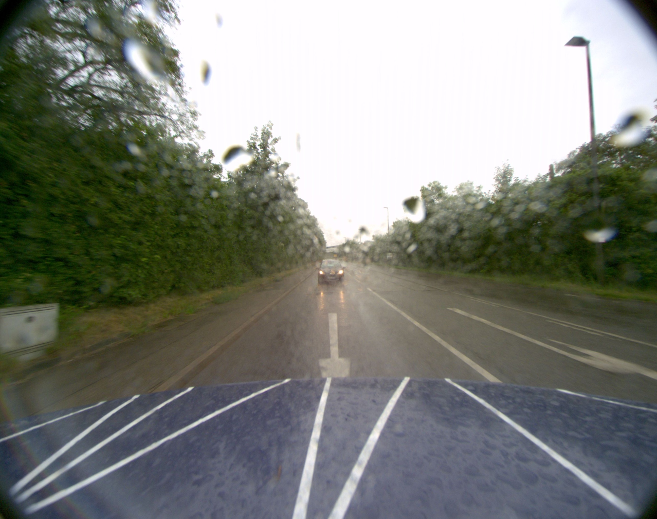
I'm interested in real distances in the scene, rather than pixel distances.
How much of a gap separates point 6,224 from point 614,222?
17212 mm

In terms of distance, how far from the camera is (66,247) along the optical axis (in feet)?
15.0

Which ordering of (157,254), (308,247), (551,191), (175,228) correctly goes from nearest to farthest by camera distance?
(157,254), (175,228), (551,191), (308,247)

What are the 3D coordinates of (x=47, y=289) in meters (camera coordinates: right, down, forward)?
(-5.11, 0.50, 4.17)

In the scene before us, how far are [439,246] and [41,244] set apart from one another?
82.8 feet

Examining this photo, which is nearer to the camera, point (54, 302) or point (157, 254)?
point (54, 302)

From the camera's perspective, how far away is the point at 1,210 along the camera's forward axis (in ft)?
12.9

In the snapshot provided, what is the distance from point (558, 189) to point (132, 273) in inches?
660

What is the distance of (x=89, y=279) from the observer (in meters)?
4.97

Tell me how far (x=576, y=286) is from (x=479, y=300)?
17.0 feet

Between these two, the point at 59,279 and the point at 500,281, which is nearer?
the point at 59,279

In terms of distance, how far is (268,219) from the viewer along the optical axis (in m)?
18.3

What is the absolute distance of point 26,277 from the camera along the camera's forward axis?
163 inches

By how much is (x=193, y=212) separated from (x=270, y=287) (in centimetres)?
691

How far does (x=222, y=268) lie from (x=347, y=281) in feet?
26.6

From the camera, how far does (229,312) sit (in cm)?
753

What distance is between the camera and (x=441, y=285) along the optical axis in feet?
38.8

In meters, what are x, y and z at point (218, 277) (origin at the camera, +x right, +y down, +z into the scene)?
(-4.55, 0.62, 9.43)

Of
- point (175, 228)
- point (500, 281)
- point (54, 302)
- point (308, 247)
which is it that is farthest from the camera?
point (308, 247)

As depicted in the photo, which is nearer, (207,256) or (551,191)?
(207,256)

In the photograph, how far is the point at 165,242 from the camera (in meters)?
7.29

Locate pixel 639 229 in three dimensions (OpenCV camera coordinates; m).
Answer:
(12.25, -1.27, 9.12)

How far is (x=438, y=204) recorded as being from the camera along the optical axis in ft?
70.8
